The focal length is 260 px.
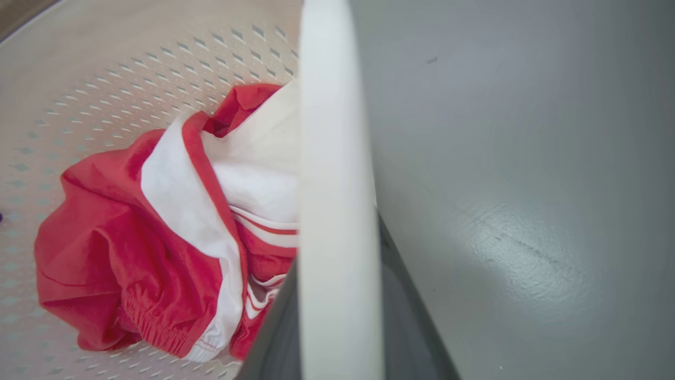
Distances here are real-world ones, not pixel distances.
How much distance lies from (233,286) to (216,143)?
9.7cm

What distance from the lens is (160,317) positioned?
0.514 feet

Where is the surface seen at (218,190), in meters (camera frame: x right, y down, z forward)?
(-0.076, 0.000, 0.164)

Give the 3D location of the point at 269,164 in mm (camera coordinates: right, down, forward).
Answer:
(-44, -17, 165)

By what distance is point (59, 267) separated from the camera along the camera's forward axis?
0.153m

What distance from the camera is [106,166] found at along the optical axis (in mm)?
160

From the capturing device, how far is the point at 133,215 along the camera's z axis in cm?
16.7

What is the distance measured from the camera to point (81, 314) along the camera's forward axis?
0.163 metres

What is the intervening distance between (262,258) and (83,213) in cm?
12.2

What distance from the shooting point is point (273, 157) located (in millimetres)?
167

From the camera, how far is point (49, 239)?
6.36 inches

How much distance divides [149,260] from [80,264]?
0.042 meters

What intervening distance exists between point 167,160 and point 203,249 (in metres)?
0.061

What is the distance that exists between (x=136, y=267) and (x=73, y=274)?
0.138 ft

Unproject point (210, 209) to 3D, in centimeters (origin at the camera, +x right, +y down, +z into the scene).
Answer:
(-8.0, 1.2, 16.2)

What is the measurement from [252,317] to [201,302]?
0.118ft

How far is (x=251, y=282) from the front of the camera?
0.595ft

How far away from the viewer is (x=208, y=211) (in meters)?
0.162
